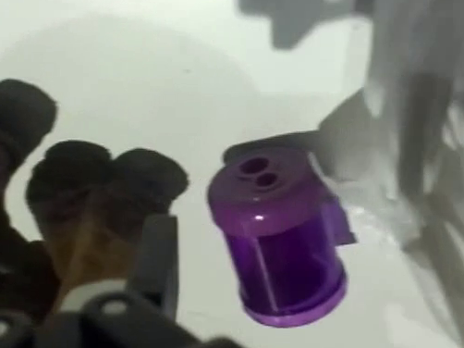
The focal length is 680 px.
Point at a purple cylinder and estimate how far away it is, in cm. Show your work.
Location: (278, 216)
Edge pixels: (256, 151), (314, 320)
Size in the image = sqrt((314 - 256)**2 + (320 - 151)**2) = 179 px
Real size ~ 6.6 cm
Depth = focal length * real size / size in the image = 680 * 6.6 / 179 = 25.1 cm
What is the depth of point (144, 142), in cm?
28.5
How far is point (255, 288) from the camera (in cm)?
25.0
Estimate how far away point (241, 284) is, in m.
0.256
